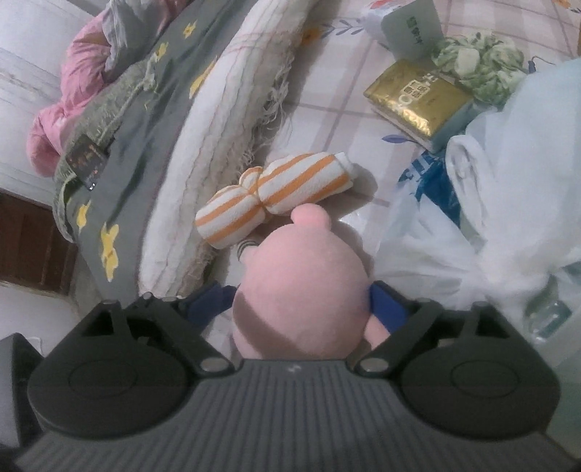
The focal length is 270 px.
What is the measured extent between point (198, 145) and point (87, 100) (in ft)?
2.283

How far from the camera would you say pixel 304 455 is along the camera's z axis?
0.033m

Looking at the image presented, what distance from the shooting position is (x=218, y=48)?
30.1 centimetres

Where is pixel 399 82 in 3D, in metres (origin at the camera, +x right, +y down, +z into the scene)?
(0.086, -0.116, 0.191)

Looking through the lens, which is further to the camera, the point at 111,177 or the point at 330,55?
the point at 111,177

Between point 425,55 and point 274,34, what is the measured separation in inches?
6.44

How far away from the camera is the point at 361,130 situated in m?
0.232

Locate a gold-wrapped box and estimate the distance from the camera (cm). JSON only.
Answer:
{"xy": [418, 98], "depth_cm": 17.6}

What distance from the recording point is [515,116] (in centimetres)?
9.2

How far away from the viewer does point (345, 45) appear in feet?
0.865

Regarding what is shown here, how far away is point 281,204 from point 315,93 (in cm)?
13.9

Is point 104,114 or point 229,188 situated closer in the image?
point 229,188

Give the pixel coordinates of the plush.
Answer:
[301,291]

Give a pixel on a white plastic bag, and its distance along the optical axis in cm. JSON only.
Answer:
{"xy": [490, 200], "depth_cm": 9.7}

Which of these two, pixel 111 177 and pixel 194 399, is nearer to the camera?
pixel 194 399

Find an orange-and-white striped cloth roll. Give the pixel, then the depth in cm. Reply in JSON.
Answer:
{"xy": [276, 192], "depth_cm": 20.7}

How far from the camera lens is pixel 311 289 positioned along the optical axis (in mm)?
123

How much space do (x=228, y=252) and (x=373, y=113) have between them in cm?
19.3

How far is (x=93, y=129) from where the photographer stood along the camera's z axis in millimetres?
458

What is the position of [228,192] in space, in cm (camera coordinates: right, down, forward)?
(-5.8, -2.6, 22.6)

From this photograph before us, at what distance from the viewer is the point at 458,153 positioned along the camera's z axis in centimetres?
13.0
